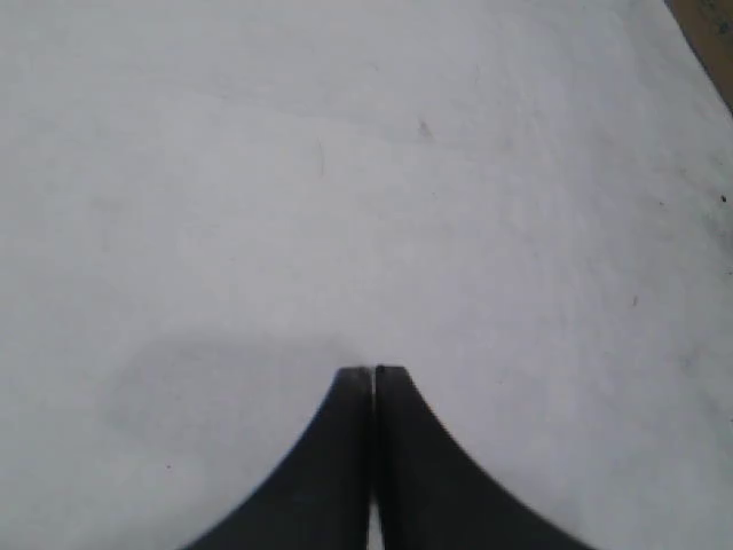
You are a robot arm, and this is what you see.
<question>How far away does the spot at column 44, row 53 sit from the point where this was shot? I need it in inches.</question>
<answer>9.5 inches</answer>
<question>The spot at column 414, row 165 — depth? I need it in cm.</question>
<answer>26.3 centimetres</answer>
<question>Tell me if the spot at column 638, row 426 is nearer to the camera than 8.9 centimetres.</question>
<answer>no</answer>
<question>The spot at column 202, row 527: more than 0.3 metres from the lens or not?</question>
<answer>no</answer>
